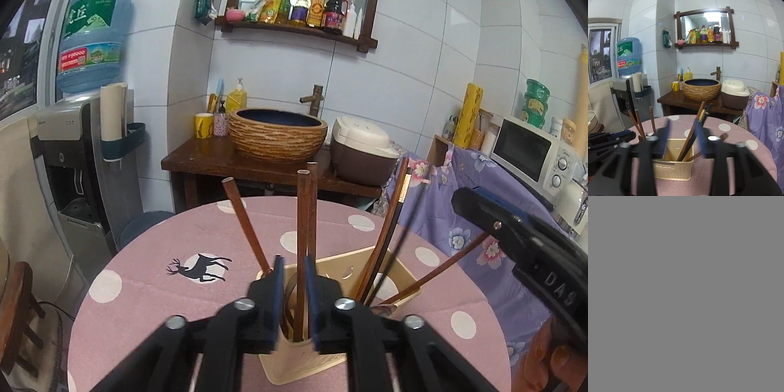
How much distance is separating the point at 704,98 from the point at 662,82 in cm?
47.4

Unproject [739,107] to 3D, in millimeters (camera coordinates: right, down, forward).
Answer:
(395, 70, 602)

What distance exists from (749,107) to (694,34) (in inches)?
36.52

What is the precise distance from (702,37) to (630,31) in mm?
932

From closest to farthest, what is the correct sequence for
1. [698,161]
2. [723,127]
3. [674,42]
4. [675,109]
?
[698,161] < [723,127] < [675,109] < [674,42]

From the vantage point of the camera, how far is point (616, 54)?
0.783 m

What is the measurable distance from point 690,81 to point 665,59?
0.367m

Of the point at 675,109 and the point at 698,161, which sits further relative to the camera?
the point at 675,109

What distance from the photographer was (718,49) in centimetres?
91.1

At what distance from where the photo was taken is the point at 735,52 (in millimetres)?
849

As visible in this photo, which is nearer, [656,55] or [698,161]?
[698,161]

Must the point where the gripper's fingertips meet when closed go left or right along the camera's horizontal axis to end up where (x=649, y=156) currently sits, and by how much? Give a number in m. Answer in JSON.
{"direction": "left", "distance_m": 0.023}

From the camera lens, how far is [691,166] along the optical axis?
0.555ft

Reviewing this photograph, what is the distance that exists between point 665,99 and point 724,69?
0.735 metres

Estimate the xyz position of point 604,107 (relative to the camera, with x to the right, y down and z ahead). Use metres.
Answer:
(-0.902, 0.112, 0.723)

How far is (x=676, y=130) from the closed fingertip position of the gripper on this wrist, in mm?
366

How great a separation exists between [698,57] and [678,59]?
0.263 m

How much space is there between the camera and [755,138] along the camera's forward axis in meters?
0.341

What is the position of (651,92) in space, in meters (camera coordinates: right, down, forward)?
(-0.374, -0.067, 0.969)

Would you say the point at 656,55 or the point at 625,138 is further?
the point at 656,55

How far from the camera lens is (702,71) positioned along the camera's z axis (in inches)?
42.52

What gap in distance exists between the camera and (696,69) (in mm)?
1102

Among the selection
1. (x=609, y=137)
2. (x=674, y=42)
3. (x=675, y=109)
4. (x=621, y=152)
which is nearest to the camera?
(x=621, y=152)

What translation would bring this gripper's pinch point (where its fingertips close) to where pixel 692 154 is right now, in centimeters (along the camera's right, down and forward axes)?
(1.9, 8.7, 4.5)

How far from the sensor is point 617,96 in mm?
838

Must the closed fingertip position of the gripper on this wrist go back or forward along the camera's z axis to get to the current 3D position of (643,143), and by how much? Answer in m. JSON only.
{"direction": "back", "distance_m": 0.060}

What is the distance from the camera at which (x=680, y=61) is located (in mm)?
1138
